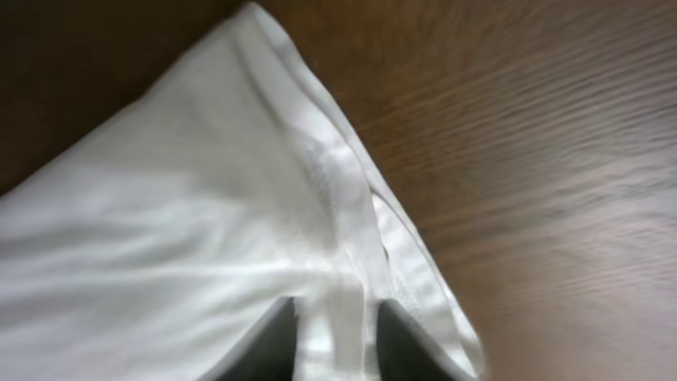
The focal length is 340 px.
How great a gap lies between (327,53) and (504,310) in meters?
0.119

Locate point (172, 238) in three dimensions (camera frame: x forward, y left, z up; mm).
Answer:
(151, 72, -22)

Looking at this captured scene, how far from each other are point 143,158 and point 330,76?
0.081 metres

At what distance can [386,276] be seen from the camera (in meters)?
0.138

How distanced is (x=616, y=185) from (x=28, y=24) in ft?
0.660

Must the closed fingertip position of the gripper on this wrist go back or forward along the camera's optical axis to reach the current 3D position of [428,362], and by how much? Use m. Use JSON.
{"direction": "back", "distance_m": 0.035}

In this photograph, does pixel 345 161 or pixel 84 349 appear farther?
pixel 84 349

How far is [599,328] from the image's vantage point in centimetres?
13.3

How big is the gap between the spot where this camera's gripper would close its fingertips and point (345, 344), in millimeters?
78

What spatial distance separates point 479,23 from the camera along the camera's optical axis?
9.4cm

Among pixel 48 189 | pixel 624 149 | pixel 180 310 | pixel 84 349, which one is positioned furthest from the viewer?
pixel 84 349

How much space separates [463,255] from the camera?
0.422 ft

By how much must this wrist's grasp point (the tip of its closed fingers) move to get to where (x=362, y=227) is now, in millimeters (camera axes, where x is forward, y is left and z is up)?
(35, -10, 21)

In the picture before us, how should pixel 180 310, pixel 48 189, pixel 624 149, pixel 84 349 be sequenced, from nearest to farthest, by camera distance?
pixel 624 149, pixel 48 189, pixel 180 310, pixel 84 349

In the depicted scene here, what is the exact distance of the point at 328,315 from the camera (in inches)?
6.15

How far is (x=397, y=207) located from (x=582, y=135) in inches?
2.39

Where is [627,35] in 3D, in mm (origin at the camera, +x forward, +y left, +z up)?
(89, -77, 40)

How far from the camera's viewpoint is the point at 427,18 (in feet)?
0.312

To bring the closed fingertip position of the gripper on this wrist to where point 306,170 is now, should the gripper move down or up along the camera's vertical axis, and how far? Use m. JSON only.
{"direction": "up", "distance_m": 0.041}

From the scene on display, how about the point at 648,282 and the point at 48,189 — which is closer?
the point at 648,282

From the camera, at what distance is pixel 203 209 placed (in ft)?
0.463

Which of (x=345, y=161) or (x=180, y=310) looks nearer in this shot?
(x=345, y=161)

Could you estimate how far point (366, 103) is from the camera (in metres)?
0.109

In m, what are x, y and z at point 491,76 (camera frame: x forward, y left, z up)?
(0.099, -0.045, 0.033)

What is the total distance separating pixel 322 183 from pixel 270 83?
0.039m

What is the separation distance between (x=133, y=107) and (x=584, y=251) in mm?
169

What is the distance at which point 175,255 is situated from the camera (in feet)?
0.512
